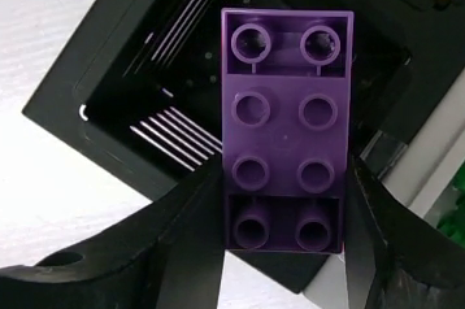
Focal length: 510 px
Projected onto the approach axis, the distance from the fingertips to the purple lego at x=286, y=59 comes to 14 millimeters.
